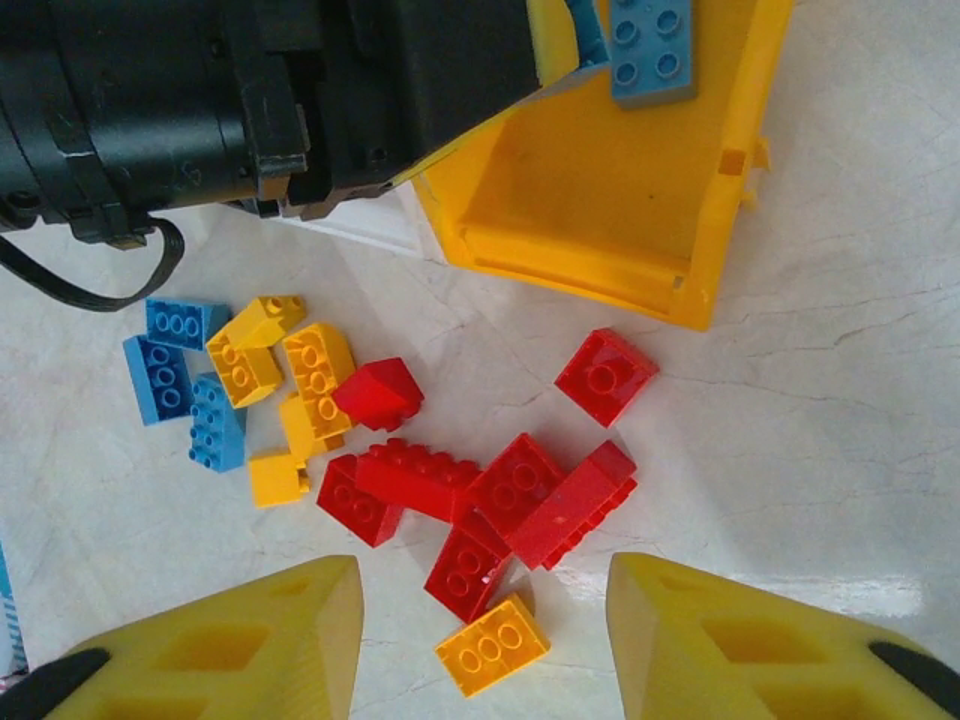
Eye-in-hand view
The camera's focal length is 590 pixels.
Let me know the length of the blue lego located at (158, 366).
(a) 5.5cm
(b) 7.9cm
(a) 5.5cm

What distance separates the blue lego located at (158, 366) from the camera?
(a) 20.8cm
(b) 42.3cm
(b) 42.3cm

